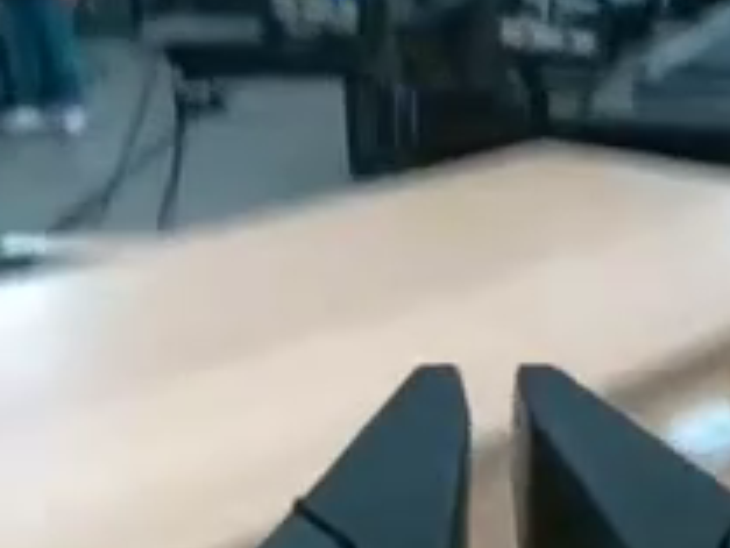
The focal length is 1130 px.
1. Where along the depth axis is the point at (371, 1), counting from the camera in cm? Answer in JSON.
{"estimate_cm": 56.7}
2. depth of the point at (186, 85)
(Unit: cm) Answer in JSON.
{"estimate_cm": 133.9}
3. Which is nearer to the camera, would you say: the point at (689, 546) or the point at (15, 151)? Answer in JSON.
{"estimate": "point at (689, 546)"}
4. If you measured from the camera, would the point at (375, 50) or the point at (22, 15) be closer? Answer in JSON.
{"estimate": "point at (375, 50)"}
5. What's the straight distance from the point at (15, 151) over to the point at (186, 85) in cm? Answer in JSON.
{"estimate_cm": 414.3}
